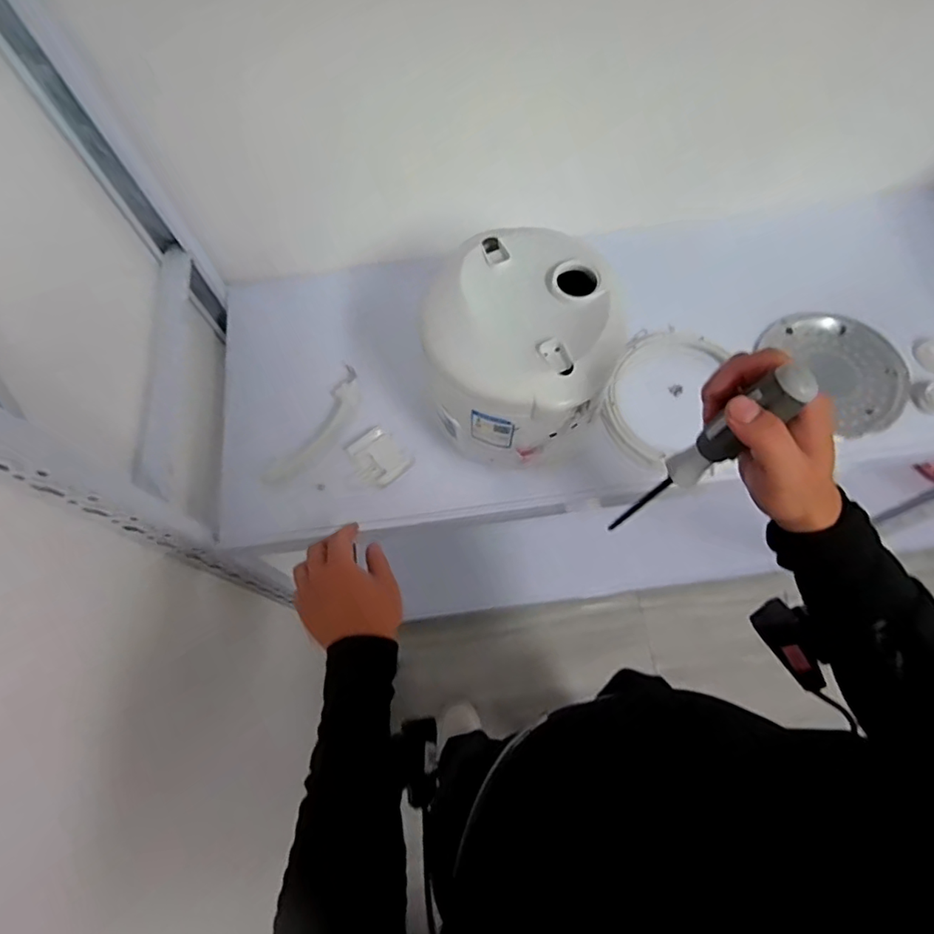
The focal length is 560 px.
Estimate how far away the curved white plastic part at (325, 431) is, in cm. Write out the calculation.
Edge pixels: (356, 371), (270, 485)
True span ≈ 18.8 cm
Span in pixels = √((356 − 270)² + (485 − 371)²) = 143 px
Distance = focal length × true span ÷ span in pixels = 560 × 18.8 ÷ 143 = 73.6 cm
